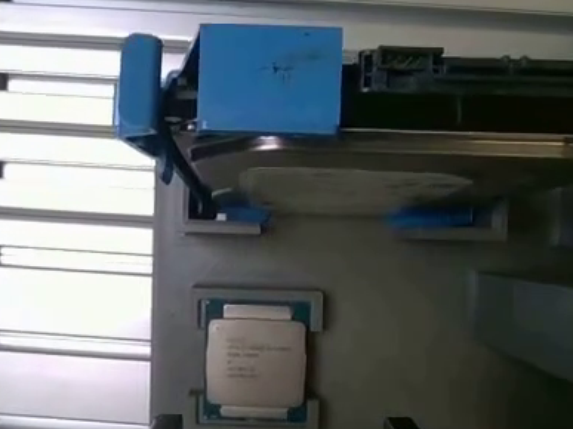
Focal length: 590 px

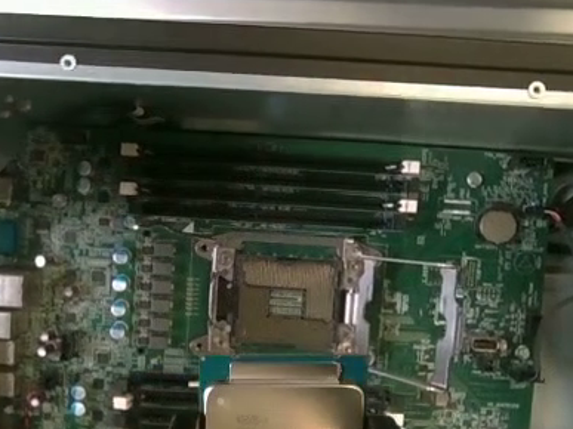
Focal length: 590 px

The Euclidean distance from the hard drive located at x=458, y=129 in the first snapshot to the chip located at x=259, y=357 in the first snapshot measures 0.157 m.
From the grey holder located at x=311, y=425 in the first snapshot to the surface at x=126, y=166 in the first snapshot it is 0.142 m.
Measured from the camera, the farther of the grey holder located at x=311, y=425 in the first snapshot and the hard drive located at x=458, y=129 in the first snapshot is the grey holder.
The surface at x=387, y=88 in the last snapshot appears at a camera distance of 0.180 m.
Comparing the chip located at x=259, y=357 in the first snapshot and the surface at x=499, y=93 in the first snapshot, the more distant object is the chip located at x=259, y=357 in the first snapshot.
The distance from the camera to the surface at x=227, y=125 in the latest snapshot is 0.322 m.
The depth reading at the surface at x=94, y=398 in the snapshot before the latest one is 0.258 m.
